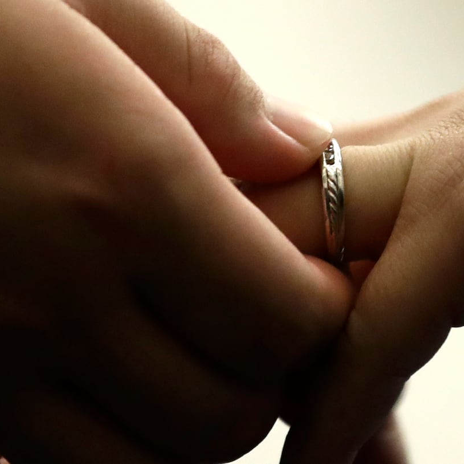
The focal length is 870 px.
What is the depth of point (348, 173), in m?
0.169
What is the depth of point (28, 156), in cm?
12.8
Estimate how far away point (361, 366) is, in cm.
15.7
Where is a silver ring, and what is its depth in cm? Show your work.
Position in the image: (333, 200)
Endpoints: (331, 140), (336, 263)
Size in the image = sqrt((336 - 331)^2 + (263 - 140)^2) = 123 px
True size ≈ 2.3 cm
Distance = focal length * true size / size in the image = 870 * 2.3 / 123 = 16.3 cm
